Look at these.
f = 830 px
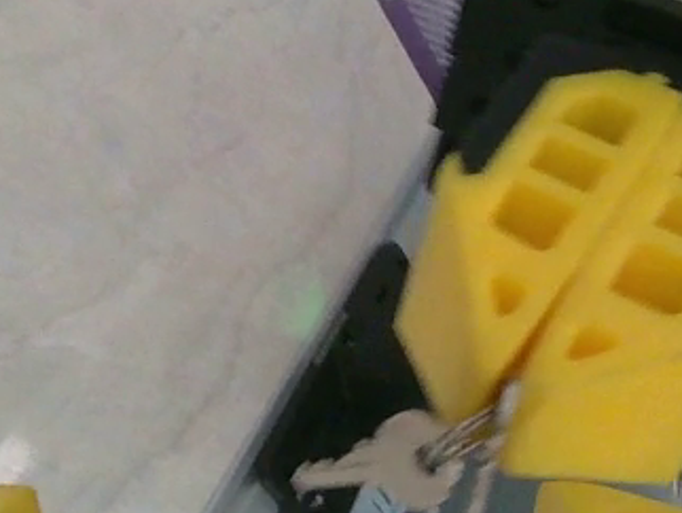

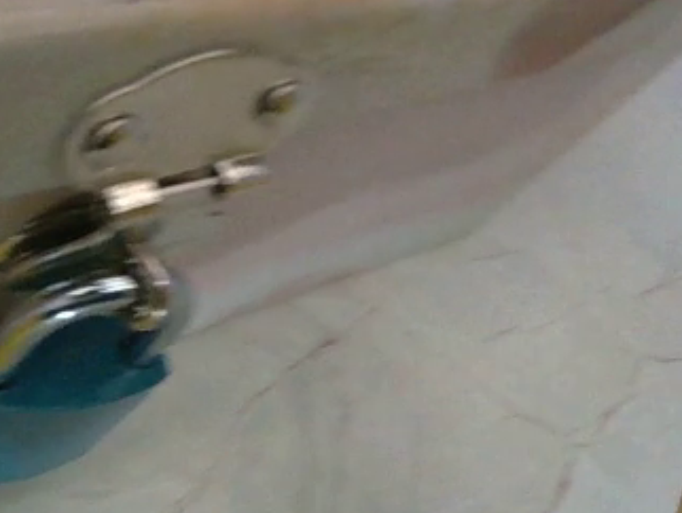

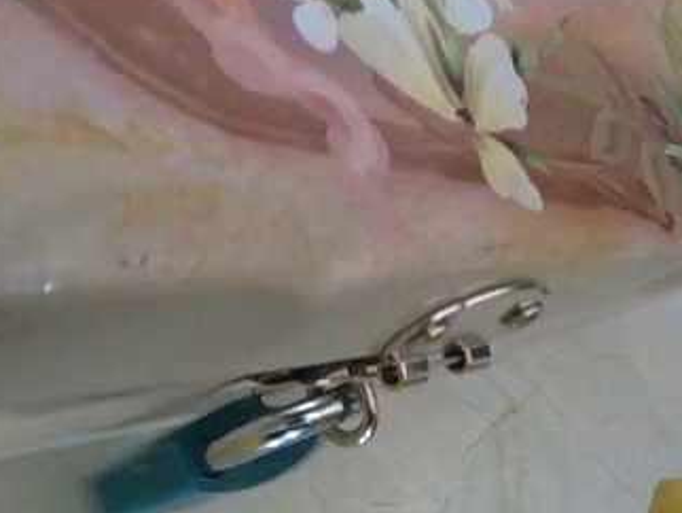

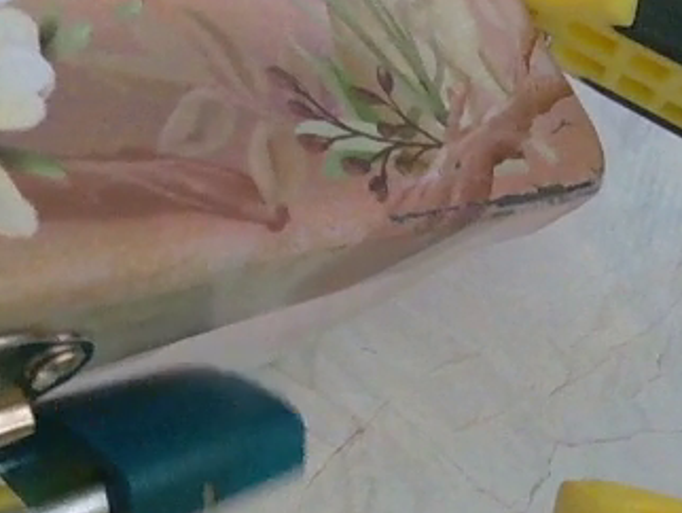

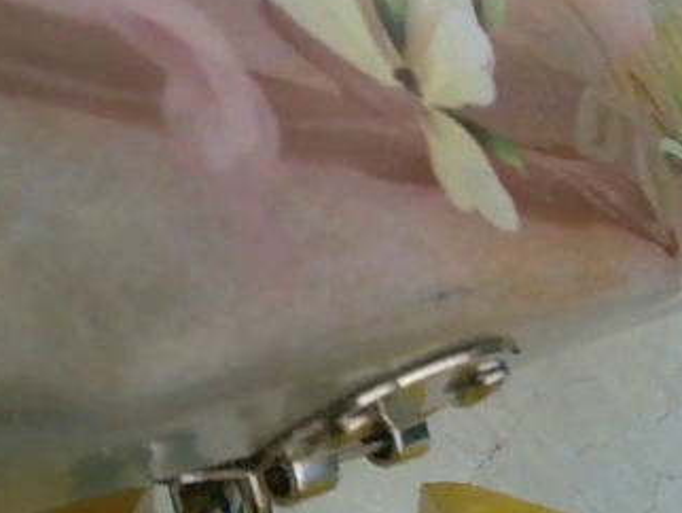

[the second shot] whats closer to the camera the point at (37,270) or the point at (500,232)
The point at (37,270), by the look of it.
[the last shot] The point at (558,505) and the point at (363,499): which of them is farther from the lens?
Probably the point at (558,505).
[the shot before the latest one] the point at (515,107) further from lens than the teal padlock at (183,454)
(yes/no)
yes
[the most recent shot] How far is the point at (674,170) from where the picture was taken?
Looks like 8.6 centimeters.
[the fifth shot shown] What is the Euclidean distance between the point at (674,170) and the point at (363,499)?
~9.6 centimeters
